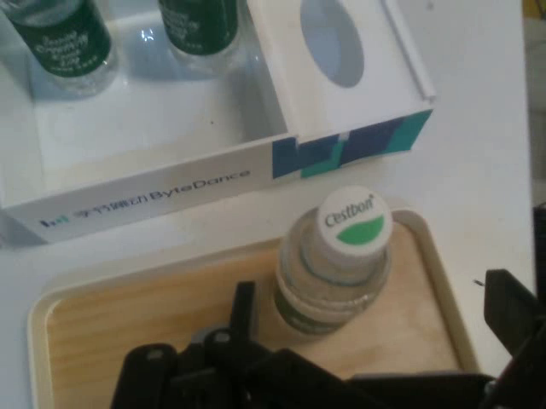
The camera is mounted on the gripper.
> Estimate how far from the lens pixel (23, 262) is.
39.8 cm or so.
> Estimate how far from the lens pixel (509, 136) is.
44.8 cm or so.
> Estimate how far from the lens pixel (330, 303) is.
27.1 cm or so.
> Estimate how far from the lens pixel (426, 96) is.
36.9 cm or so.
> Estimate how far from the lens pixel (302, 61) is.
37.8 cm or so.
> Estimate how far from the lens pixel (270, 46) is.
38.0 cm or so.
